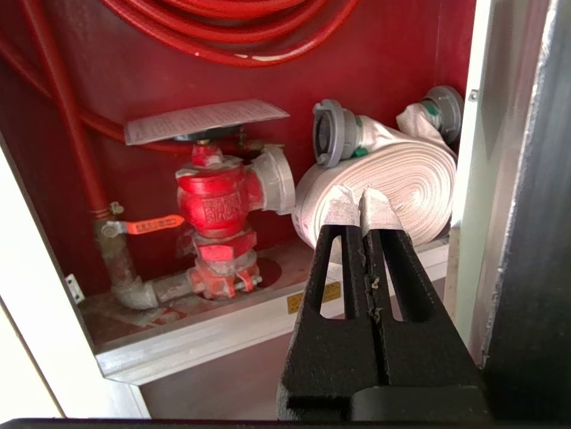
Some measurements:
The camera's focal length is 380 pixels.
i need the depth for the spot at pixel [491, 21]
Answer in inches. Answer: 19.4
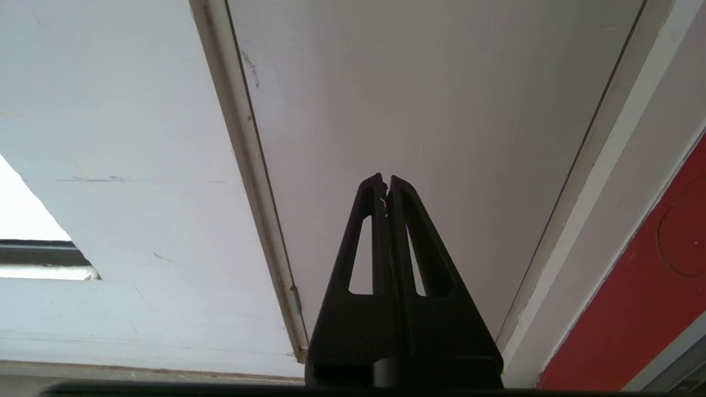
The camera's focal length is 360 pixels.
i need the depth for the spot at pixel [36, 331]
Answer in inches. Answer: 41.6
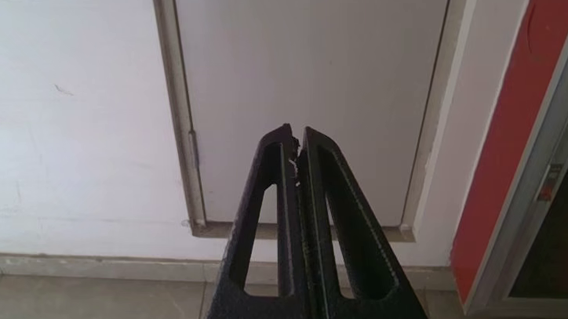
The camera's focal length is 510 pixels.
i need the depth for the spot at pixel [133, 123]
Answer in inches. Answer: 44.2
